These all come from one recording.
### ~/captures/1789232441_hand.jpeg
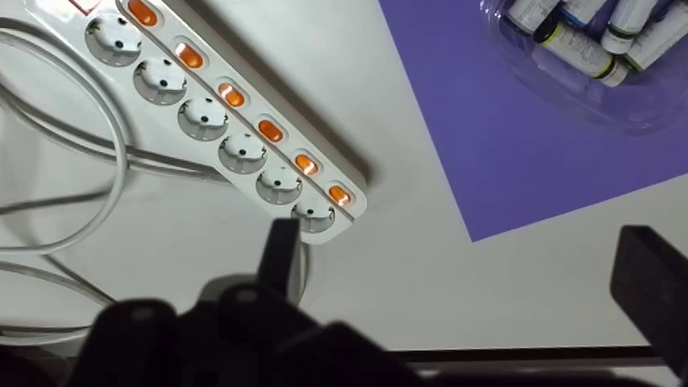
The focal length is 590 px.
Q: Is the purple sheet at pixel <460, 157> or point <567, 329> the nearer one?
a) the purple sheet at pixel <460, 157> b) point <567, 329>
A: a
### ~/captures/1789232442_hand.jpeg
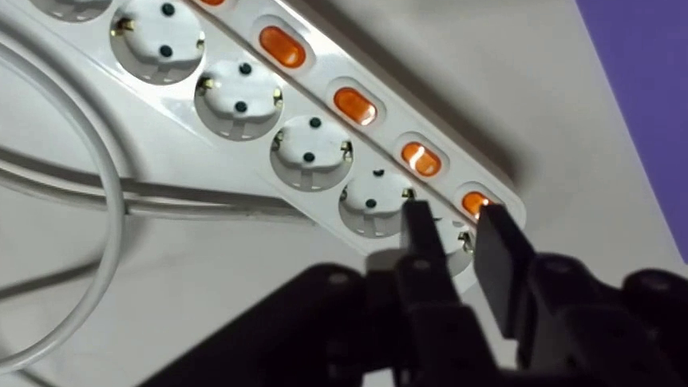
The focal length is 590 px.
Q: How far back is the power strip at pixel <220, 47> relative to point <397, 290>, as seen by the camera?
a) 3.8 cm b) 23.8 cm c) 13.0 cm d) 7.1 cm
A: c
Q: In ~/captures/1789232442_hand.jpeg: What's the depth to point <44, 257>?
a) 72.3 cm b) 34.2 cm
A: b
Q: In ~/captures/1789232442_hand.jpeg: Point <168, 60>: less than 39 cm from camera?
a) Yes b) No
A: a
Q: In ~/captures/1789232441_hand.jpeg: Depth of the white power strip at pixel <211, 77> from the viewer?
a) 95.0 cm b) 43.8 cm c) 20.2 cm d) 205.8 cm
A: b
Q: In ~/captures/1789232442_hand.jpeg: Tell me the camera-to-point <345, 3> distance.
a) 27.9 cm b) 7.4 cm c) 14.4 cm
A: a
